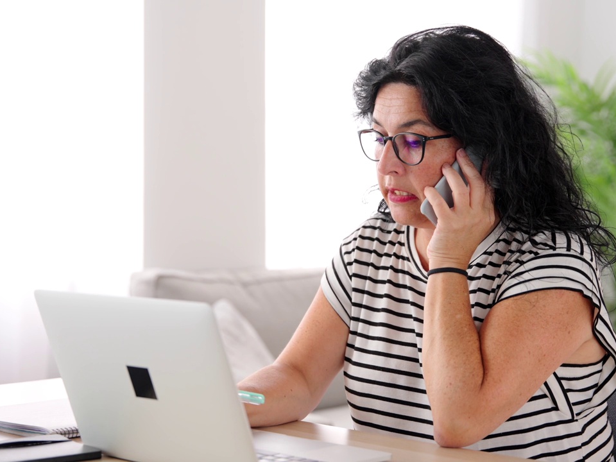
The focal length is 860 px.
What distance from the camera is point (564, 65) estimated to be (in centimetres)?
407

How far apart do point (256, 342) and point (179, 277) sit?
31 centimetres

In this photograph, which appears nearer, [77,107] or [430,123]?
[430,123]

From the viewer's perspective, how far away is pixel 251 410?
49.8 inches

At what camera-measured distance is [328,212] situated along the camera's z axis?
3511 mm

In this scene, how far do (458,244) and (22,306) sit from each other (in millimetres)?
1710

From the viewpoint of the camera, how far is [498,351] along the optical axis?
1211 mm

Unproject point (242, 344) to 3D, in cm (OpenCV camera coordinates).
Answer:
(-19, 34, 256)

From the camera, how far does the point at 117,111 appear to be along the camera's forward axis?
2.81 m

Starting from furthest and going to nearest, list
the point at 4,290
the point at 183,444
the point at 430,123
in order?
the point at 4,290, the point at 430,123, the point at 183,444

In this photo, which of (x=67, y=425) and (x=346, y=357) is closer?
(x=67, y=425)

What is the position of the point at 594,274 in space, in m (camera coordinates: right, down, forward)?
(0.44, 0.07, 1.30)

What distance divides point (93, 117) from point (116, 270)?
501mm

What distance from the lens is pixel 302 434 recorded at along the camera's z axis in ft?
3.99

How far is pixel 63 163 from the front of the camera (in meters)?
2.67

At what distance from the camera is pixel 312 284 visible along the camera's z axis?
303 centimetres

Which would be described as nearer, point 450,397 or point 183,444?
point 183,444

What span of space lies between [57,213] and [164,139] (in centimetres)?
47

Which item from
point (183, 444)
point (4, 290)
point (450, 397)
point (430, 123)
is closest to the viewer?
point (183, 444)

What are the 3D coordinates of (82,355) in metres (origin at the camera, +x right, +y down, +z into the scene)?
(-0.27, 0.15, 1.03)

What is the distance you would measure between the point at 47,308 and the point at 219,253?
6.83 ft

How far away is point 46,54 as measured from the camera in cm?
262

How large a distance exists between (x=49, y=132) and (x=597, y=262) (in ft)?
5.97
